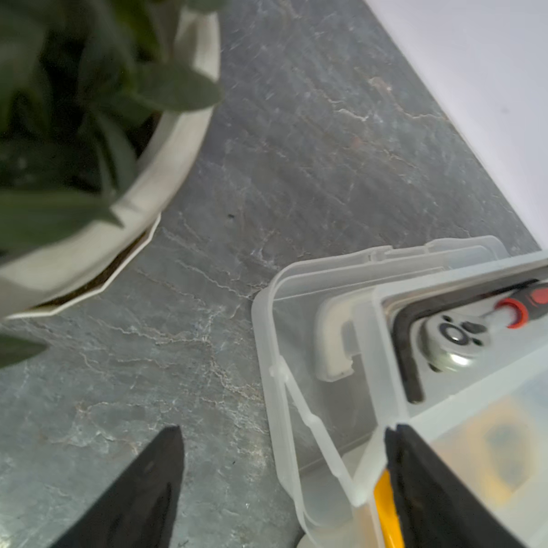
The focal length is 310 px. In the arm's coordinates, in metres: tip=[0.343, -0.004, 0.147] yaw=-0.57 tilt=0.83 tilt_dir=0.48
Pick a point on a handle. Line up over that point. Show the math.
Handle: pixel (536, 299)
Spot straight below the gripper: (185, 391)
Offset right in the picture ≈ 0.183 m
Offset up in the picture ≈ 0.054 m
Picture right, in the arm's axes = (cos(yaw), sin(yaw)) = (cos(-0.57), sin(-0.57)) = (0.842, -0.540)
Picture up, in the arm's axes = (-sin(yaw), cos(yaw)) = (0.540, 0.842)
Move = offset right × picture right + offset up × picture up = 0.183 × (0.842, -0.540) + 0.054 × (0.540, 0.842) = (0.183, -0.053) m
New position = tip + move = (0.343, -0.004) + (0.183, -0.053) = (0.526, -0.057) m
Distance to move = √(0.183² + (-0.053)²) = 0.191 m
Lined up to begin with (within 0.02 m)? 0.191 ≥ 0.02, so no
